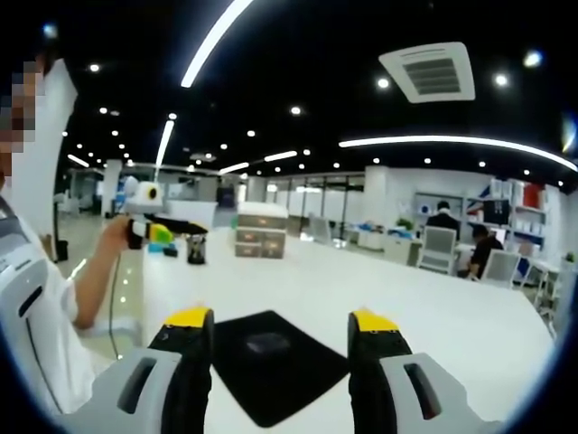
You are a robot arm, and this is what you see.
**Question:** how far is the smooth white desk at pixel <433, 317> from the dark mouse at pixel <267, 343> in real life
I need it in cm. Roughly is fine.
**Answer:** 47 cm

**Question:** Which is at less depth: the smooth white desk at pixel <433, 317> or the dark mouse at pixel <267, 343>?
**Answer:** The dark mouse

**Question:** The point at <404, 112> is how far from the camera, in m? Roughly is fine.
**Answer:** 2.41 m

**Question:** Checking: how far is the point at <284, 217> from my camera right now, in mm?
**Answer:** 879 mm

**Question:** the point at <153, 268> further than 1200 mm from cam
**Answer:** No

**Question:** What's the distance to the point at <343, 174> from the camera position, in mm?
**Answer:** 5898 mm

